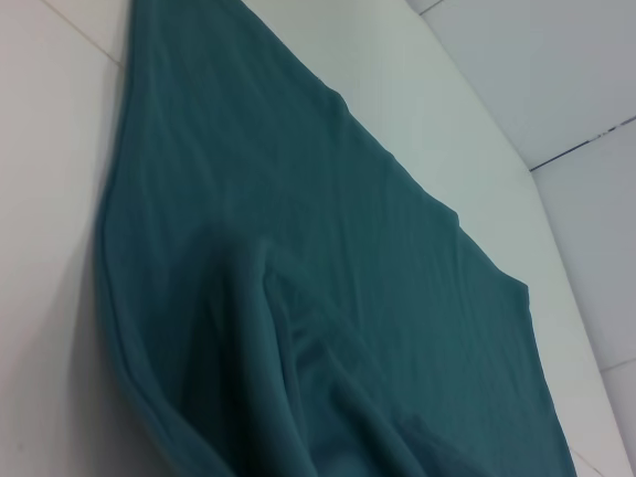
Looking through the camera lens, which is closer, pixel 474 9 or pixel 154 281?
pixel 154 281

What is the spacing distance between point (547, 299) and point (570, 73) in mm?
375

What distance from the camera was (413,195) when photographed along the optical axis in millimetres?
585

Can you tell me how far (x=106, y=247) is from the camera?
0.813 feet

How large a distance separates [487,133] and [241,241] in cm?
73.8

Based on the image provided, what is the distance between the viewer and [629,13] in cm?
95.0

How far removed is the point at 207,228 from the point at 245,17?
0.200 metres

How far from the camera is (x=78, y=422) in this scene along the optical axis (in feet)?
0.693

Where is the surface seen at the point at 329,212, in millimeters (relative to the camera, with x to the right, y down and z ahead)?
(7, -17, 429)

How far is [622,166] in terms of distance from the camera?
107.5 cm

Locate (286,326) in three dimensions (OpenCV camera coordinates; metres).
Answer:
(-0.015, 0.043, 0.328)

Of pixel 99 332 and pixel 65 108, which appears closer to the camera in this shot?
pixel 99 332

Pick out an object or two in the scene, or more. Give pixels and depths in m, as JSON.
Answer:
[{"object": "shirt", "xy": [329, 250], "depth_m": 0.406}]

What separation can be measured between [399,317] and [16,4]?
0.949 feet

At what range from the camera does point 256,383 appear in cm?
27.8

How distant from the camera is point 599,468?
2.339 ft

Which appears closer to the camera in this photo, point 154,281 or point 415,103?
point 154,281

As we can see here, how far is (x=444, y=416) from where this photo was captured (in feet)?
1.444
